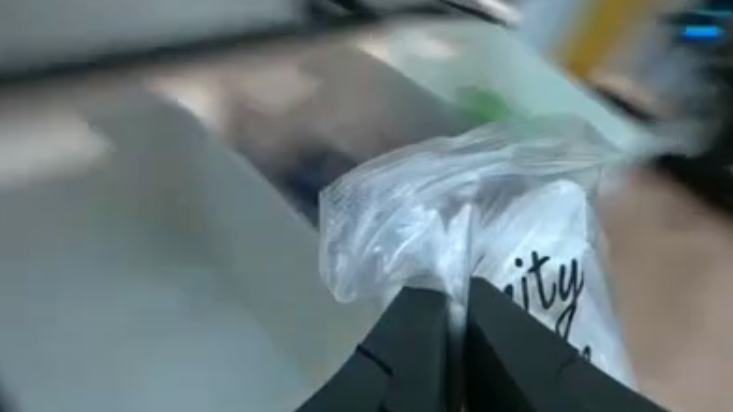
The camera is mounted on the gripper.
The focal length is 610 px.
**Question:** For this image, is point (279, 287) less than 0.4 meters away from the camera?
**Answer:** Yes

**Question:** For this image, is point (171, 42) less than 0.23 meters away from the camera?
**Answer:** No

**Question:** For this image, is point (402, 313) less than 0.2 meters away from the camera?
**Answer:** Yes

**Question:** For this image, is point (15, 261) less than 0.1 meters away from the camera?
**Answer:** No

**Question:** For this image, is point (320, 321) less than 0.15 meters away from the camera?
**Answer:** No

**Question:** For this image, is point (75, 92) less than 0.7 meters away from the camera?
**Answer:** Yes

